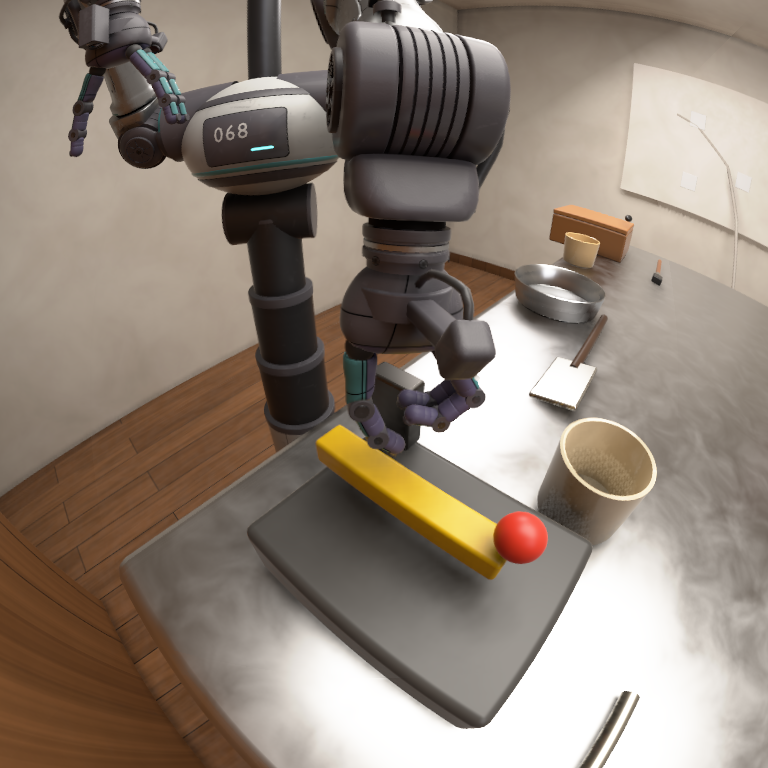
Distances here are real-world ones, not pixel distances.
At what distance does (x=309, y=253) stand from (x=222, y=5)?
154.5 centimetres

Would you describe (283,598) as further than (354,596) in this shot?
Yes

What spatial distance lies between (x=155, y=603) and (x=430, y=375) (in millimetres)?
391

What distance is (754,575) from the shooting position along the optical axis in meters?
0.207

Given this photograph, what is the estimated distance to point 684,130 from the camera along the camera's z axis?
1.445m

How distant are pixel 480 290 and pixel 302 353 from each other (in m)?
2.380

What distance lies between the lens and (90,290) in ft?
4.092

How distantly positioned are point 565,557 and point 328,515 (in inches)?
6.41

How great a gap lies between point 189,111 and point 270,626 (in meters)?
0.591

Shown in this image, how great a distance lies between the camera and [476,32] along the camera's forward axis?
196.7 cm

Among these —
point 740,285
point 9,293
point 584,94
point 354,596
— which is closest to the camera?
point 354,596

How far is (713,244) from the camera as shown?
1.717 m

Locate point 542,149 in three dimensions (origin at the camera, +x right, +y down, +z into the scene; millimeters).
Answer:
(1186, -1754, 2249)

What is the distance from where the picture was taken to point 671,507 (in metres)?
0.292

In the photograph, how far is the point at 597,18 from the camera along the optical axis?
1369 mm

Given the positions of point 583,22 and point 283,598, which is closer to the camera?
point 283,598

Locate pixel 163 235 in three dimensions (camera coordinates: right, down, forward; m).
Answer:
(-1.011, -0.681, 1.421)

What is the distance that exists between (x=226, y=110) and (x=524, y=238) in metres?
2.870

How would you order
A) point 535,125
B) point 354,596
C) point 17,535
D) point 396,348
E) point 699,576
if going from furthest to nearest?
1. point 535,125
2. point 17,535
3. point 699,576
4. point 354,596
5. point 396,348

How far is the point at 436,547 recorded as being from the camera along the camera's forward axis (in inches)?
8.75

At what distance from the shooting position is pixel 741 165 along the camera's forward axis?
1.280 metres

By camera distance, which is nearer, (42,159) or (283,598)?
(283,598)

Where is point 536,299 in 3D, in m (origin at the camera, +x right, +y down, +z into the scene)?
(0.261, -0.145, 0.594)
